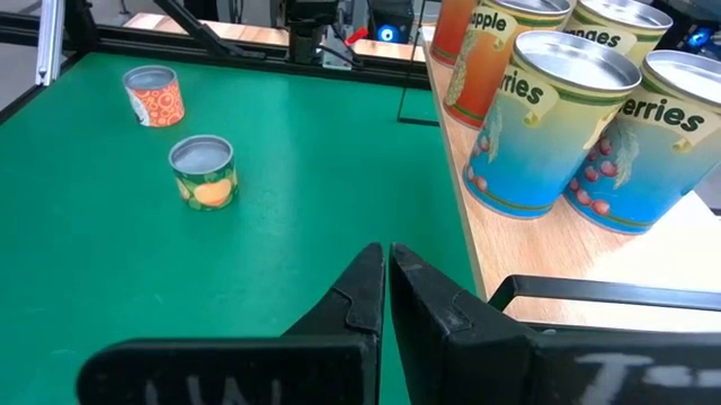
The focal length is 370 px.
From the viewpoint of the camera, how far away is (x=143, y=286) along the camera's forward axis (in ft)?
1.097

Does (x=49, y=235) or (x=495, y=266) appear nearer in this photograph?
(x=495, y=266)

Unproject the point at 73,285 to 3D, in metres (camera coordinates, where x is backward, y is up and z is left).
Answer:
(-0.328, -0.076, 0.257)

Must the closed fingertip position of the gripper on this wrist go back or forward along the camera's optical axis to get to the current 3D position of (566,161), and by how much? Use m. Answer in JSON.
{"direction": "forward", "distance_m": 0.099}

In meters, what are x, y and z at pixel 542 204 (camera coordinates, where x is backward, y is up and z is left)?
(-0.237, -0.002, -0.120)

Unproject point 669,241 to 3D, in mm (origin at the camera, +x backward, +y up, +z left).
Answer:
(-244, -27, -211)

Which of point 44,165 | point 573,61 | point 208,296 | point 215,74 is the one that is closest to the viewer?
point 573,61

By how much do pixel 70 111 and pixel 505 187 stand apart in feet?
1.864

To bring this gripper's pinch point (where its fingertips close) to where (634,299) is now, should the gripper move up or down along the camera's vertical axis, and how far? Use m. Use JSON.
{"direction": "down", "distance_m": 0.031}

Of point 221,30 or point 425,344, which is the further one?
point 221,30

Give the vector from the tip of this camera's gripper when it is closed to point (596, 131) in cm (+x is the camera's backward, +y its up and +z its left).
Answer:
(-8.7, 5.6, -11.8)

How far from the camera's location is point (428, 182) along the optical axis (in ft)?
1.574

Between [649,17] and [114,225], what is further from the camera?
[114,225]

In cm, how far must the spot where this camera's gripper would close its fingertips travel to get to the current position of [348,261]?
27.5

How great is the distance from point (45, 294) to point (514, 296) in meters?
0.380

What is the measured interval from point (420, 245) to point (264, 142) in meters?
0.255

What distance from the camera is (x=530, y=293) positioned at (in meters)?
0.172

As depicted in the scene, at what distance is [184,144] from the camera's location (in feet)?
1.290

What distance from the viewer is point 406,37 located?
1.985 m

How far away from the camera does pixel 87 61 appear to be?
591 mm

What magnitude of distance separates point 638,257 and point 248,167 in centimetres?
40.1

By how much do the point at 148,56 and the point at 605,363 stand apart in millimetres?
744

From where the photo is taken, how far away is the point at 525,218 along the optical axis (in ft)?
0.799

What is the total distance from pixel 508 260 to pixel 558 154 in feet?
0.219

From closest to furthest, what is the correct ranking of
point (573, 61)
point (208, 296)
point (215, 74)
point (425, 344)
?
1. point (425, 344)
2. point (573, 61)
3. point (208, 296)
4. point (215, 74)

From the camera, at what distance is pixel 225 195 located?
0.403 m

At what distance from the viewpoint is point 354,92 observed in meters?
0.618
